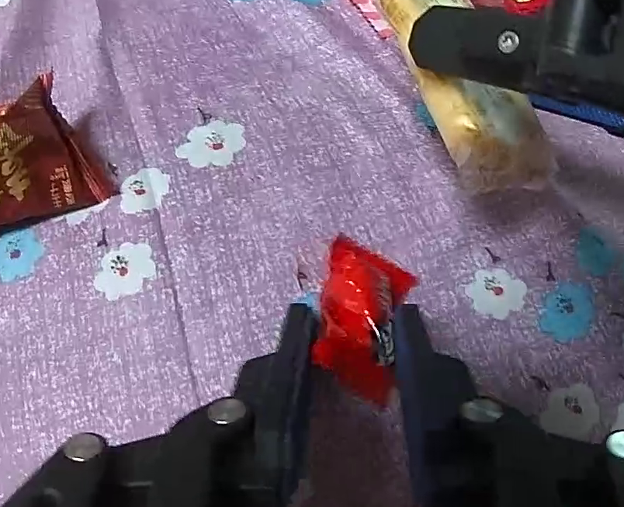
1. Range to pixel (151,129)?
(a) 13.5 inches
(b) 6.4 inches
b
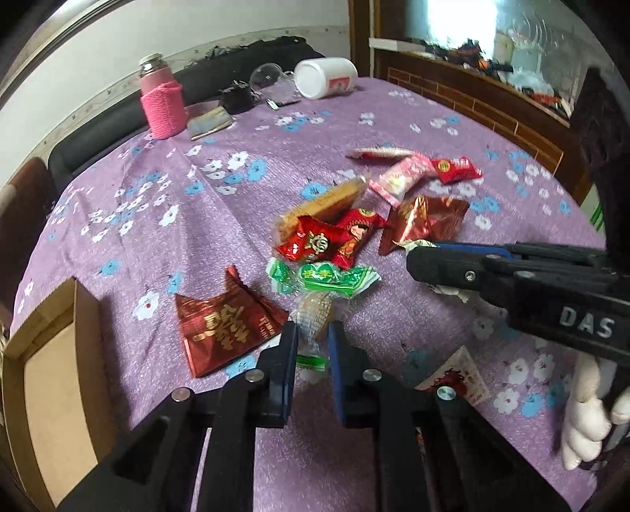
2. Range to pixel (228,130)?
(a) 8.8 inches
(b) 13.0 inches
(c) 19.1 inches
b
